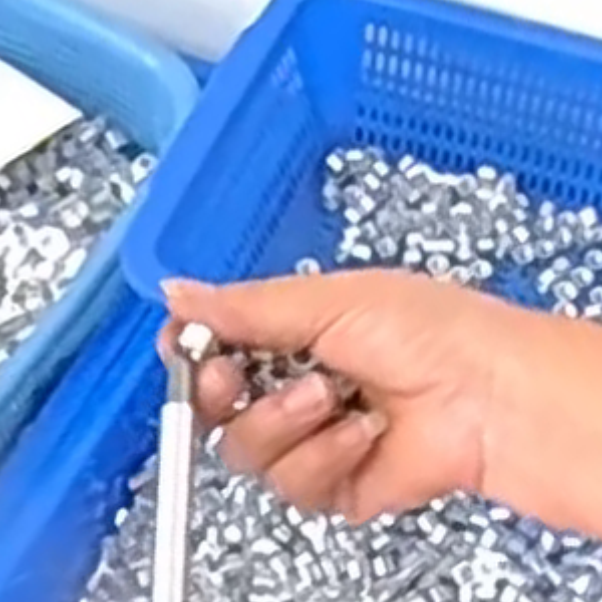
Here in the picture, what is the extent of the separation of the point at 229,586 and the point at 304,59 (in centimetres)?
27.7

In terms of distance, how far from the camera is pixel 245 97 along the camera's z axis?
2.303ft

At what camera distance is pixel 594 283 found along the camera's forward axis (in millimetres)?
734

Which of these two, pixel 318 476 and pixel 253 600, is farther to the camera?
pixel 253 600

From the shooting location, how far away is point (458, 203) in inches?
30.08

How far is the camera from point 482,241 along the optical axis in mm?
751

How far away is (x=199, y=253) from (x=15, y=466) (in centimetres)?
14.8

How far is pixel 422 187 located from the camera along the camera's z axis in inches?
30.28

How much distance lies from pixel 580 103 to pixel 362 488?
329 mm

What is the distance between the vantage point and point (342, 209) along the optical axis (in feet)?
2.524

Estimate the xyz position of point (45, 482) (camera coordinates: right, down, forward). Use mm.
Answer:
(-128, 91, 709)

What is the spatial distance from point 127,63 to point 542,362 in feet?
1.335

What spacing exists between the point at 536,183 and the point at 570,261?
5.1 cm

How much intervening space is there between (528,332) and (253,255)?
0.292m

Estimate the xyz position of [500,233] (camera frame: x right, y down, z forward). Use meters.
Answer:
(0.108, -0.036, 0.754)

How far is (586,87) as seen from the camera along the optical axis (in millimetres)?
726

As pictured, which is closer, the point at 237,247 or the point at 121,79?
the point at 237,247

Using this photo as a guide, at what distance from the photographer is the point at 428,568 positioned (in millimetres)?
661

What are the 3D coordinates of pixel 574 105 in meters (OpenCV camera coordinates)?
(0.143, -0.101, 0.733)

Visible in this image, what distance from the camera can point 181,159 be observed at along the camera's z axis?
2.156 feet

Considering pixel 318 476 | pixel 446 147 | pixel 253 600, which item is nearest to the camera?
pixel 318 476

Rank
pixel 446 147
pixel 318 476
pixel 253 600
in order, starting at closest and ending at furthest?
pixel 318 476
pixel 253 600
pixel 446 147
